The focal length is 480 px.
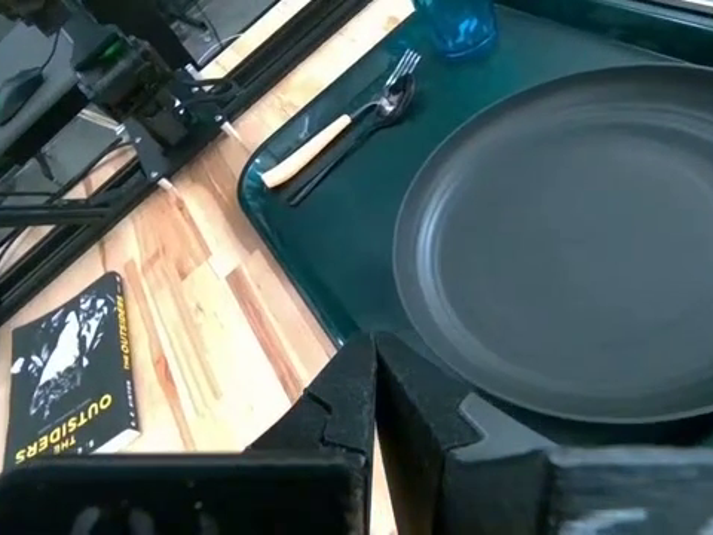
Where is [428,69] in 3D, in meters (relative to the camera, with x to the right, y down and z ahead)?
(0.074, -0.206, 0.503)

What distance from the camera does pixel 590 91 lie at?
35.8 centimetres

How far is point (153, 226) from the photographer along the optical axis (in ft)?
1.897

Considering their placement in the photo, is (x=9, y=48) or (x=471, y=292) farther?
(x=9, y=48)

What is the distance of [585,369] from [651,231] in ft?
0.331

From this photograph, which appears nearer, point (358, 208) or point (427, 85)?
point (358, 208)

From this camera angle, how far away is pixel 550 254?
332mm

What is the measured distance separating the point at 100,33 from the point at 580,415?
0.580 metres

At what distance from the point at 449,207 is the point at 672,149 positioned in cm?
15.0

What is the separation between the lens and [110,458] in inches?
1.33

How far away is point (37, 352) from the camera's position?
0.511 meters

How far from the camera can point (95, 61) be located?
20.33 inches

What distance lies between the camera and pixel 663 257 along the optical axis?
11.82 inches

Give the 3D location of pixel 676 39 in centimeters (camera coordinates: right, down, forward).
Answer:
(24.0, -17.1, 37.0)

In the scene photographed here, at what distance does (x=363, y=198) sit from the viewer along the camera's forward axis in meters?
0.449

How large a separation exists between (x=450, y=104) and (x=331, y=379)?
431 millimetres

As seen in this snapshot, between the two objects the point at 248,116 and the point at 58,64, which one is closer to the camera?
the point at 248,116

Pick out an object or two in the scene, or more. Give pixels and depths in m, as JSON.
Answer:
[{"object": "dark spoon", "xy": [400, 104], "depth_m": 0.480}]
